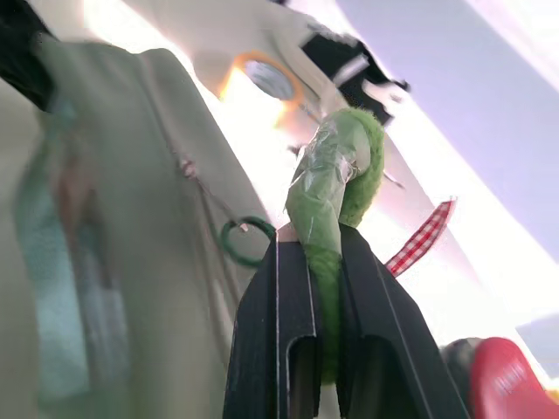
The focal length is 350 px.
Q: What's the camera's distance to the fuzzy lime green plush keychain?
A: About 8.1cm
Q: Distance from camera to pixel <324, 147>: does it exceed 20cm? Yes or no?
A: No
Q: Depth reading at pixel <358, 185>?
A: About 9.3cm
